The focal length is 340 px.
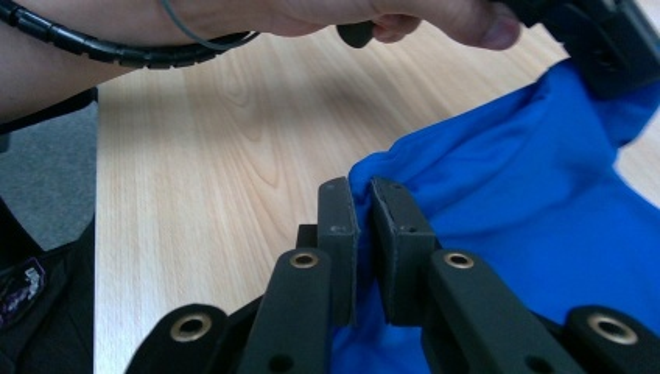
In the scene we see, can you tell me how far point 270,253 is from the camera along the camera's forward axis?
0.18m

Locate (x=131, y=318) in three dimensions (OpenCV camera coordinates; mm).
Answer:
(-92, 61, 155)

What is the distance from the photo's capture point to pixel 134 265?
171 mm

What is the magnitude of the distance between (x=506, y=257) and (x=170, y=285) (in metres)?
0.17

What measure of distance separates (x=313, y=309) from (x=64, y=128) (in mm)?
1448

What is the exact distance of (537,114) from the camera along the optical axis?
13.2 centimetres

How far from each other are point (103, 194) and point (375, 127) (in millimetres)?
173

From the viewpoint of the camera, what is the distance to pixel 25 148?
3.618 ft

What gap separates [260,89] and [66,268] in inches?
8.01

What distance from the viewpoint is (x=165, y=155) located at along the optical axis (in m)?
0.21

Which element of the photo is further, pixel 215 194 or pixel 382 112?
pixel 382 112

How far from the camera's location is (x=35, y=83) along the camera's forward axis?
199 mm

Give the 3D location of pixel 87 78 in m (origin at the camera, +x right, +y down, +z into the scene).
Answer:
(-0.150, -0.067, 0.208)

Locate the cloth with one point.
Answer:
(498, 187)

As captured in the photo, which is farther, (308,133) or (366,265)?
(308,133)

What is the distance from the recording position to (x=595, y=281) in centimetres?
16.2

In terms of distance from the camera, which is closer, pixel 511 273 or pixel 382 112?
pixel 511 273

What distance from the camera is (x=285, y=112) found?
24.0cm
